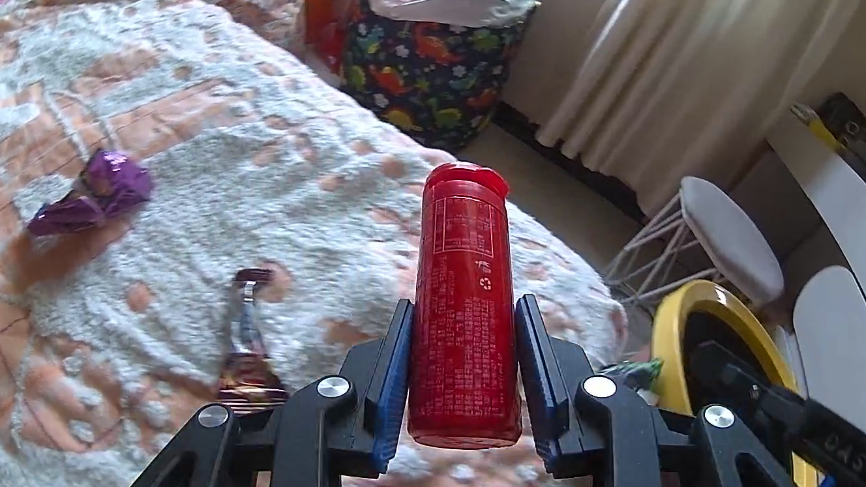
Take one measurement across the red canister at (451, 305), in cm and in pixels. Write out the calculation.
Real span ≈ 2.7 cm
Edges: (417, 305), (512, 305)
Span in pixels = 512 − 417 = 95 px
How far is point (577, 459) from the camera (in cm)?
6.3
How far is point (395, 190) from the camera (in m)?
0.277
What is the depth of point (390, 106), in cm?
112.9
